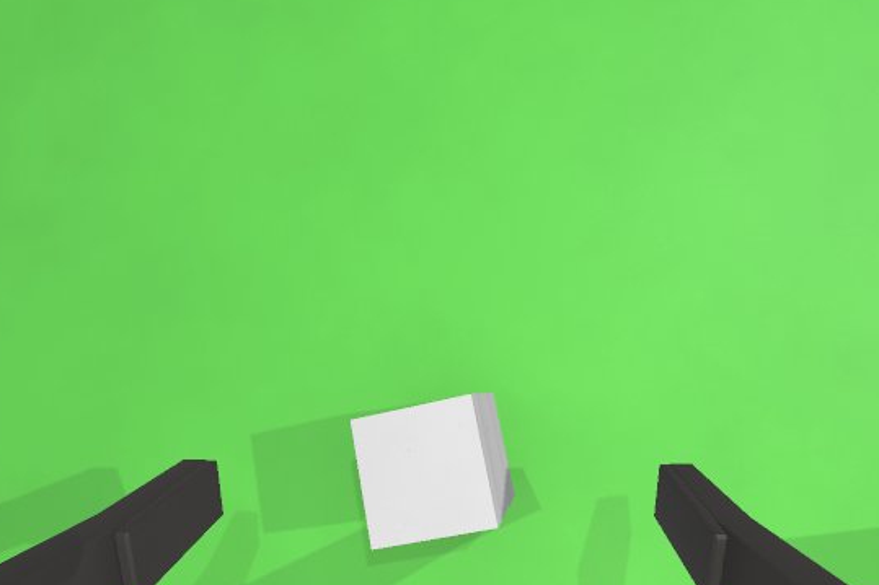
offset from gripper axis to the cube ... Left 0.3 cm and up 0.2 cm
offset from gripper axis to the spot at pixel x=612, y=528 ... Right 4.9 cm and down 2.7 cm
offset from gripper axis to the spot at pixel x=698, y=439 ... Right 7.4 cm and up 0.0 cm
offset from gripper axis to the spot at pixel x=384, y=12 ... Left 2.6 cm and up 14.1 cm
